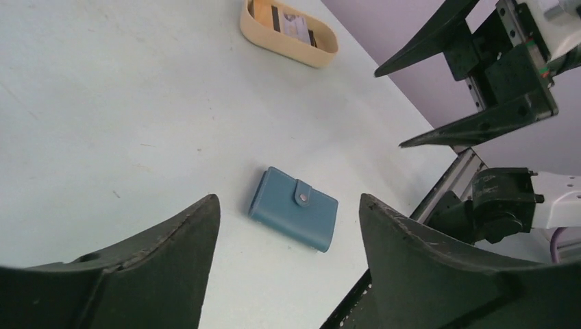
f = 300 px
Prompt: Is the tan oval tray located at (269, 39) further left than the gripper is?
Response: yes

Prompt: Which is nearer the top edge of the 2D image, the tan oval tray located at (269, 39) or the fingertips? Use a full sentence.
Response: The tan oval tray located at (269, 39) is nearer the top of the 2D image than the fingertips.

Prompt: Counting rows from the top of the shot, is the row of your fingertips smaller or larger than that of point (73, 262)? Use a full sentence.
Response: The row number is smaller for the fingertips.

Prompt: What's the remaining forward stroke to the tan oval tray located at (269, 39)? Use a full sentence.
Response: In the gripper's forward direction, the gap from the tips to the tan oval tray located at (269, 39) measures 40.5 cm.

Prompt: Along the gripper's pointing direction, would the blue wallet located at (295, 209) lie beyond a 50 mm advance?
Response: yes

